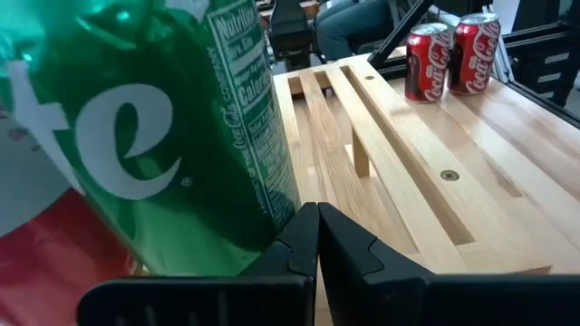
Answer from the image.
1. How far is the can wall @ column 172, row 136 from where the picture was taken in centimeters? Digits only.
7.0
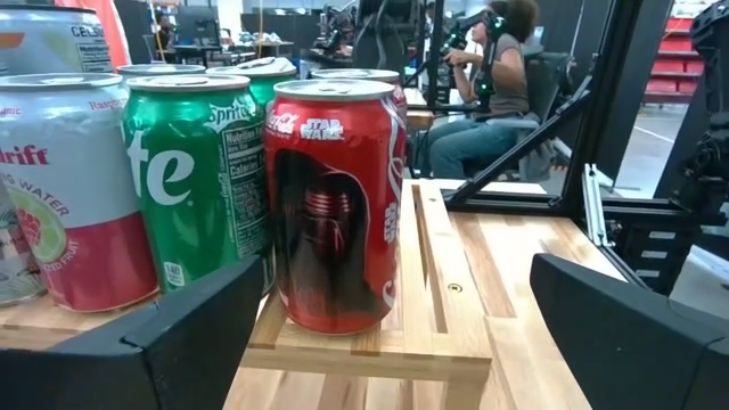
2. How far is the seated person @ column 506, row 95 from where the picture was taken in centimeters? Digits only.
183.3
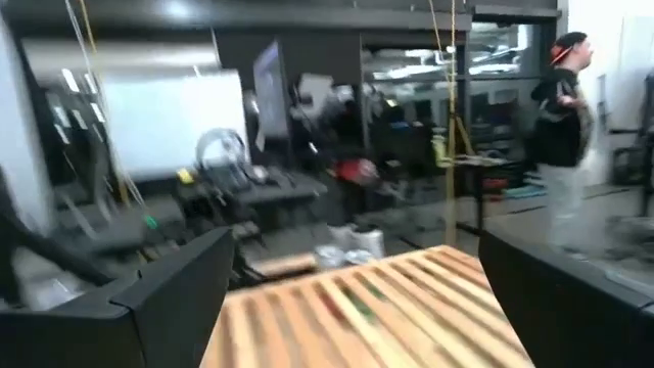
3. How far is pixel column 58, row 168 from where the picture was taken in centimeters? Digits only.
279.5
